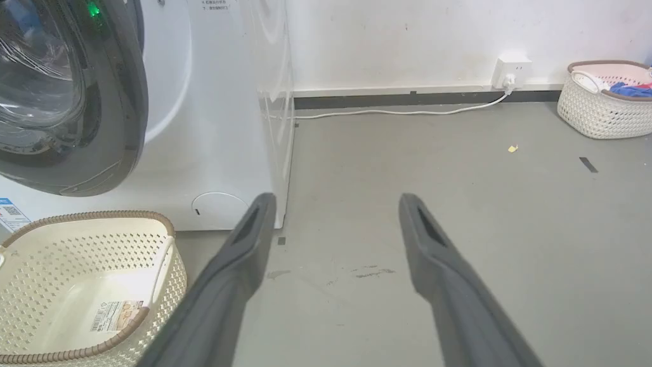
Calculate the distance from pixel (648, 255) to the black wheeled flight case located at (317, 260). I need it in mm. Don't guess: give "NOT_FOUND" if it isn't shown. NOT_FOUND
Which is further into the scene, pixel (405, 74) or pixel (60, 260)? Pixel (405, 74) is the more distant one.
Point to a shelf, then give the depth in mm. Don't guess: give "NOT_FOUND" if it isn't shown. NOT_FOUND
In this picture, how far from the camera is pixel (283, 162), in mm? It's roughly 706 millimeters from the lens.
